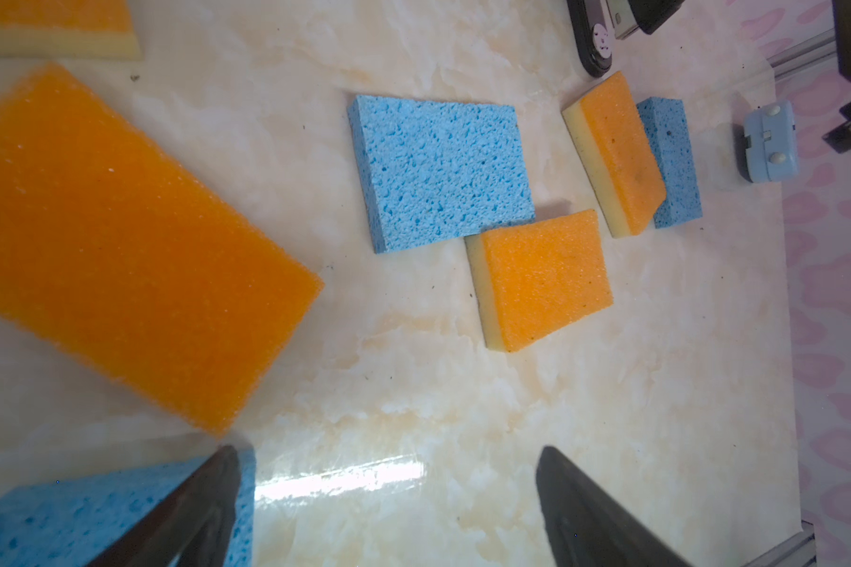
(1) If I drag the orange sponge at (92,243) straight away from the blue sponge at (439,154), which way does it move in the image, right or left?
Solution: left
(2) For an observer way out past the orange sponge at (92,243) and the blue sponge at (439,154), facing the camera, which would be the foreground object, the blue sponge at (439,154) or the orange sponge at (92,243)?
Solution: the blue sponge
(3) A time-of-flight sensor at the camera times light round trips. Which gives the shorter round trip: the blue sponge at (439,154) or the orange sponge at (92,243)?
Solution: the orange sponge
(4) If this photo were turned upside down, which would then appear lower in it: the orange sponge at (92,243) or the blue sponge at (439,154)?
Solution: the blue sponge
(5) Turn the photo upside down with a half-turn. Is the blue sponge at (439,154) then to the left or right of the orange sponge at (92,243)?
Solution: left
